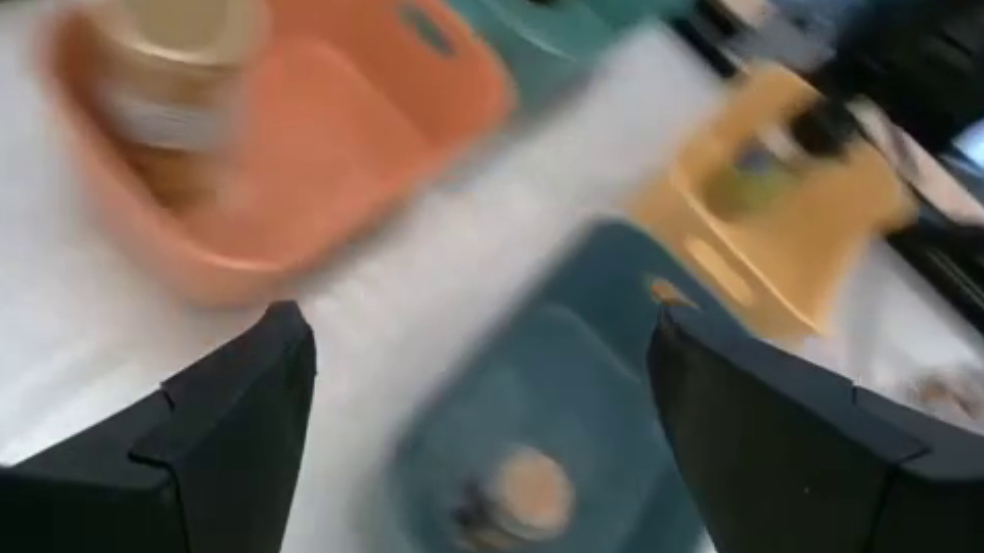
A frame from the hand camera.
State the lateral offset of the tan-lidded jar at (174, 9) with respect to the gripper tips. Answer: Left by 4.1in.
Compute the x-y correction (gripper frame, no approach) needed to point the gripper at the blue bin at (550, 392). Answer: Right by 2.4in, down by 6.1in.
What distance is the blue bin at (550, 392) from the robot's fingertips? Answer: 10.6in.
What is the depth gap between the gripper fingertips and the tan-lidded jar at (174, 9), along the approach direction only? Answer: 6.5in.
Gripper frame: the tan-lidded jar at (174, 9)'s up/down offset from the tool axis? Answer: Up by 1.8in.
